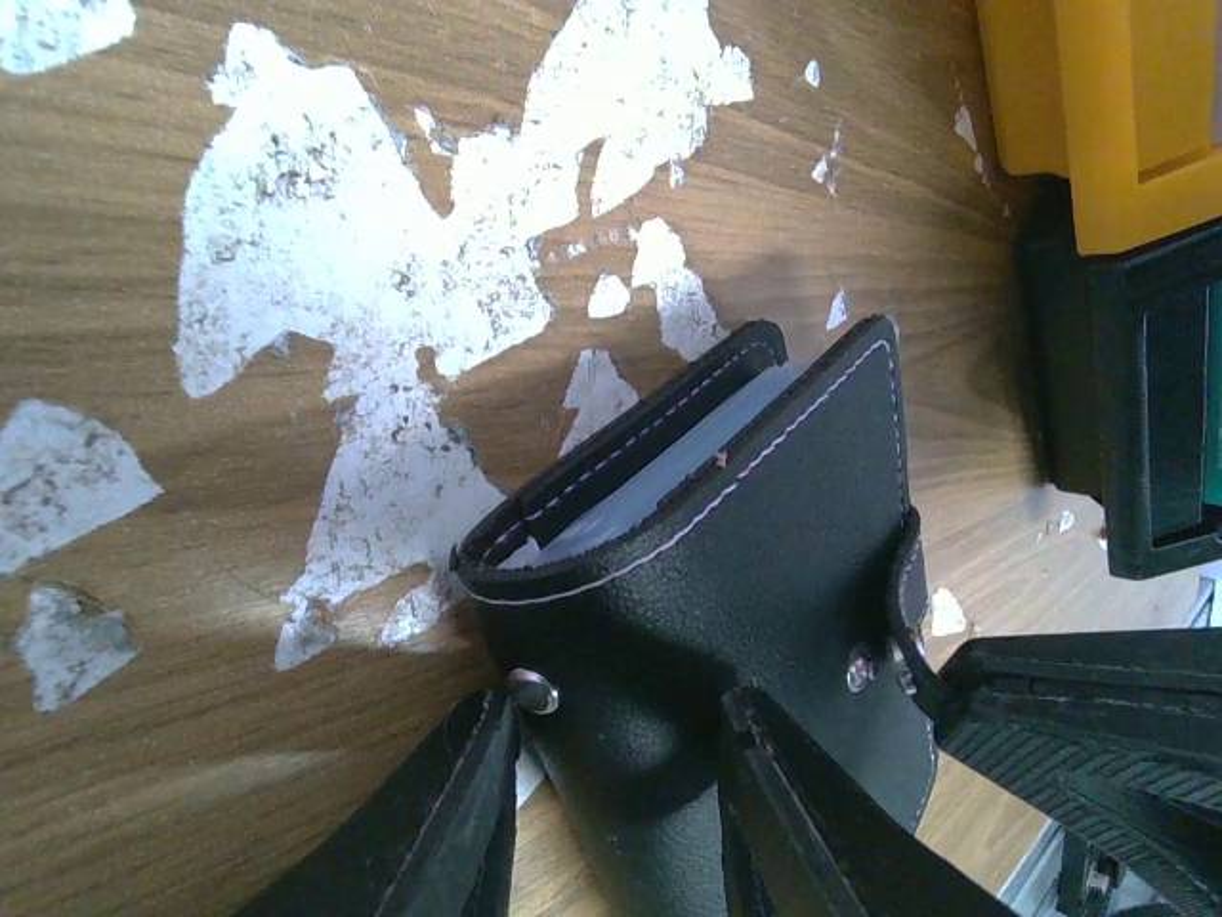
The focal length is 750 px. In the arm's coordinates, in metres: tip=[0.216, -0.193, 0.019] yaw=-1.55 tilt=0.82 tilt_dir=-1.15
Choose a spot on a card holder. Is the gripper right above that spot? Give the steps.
Card holder: pixel (764, 537)
Going straight down, the gripper lands at: (614, 735)
Error right in the image: about 0.019 m
Error up in the image: about 0.025 m
Image right, in the arm's axes = (cos(yaw), sin(yaw)) = (cos(-1.55), sin(-1.55)) = (0.021, -1.000)
Image up, in the arm's axes = (-sin(yaw), cos(yaw)) = (1.000, 0.021)
Move = error right * image right + error up * image up = 0.019 * (0.021, -1.000) + 0.025 * (1.000, 0.021) = (0.025, -0.018) m
Target = tip + move = (0.216, -0.193) + (0.025, -0.018) = (0.241, -0.211) m
Distance to move = sqrt(0.025^2 + (-0.018)^2) = 0.031 m
Lined up (within 0.02 m)? 0.031 >= 0.02, so no
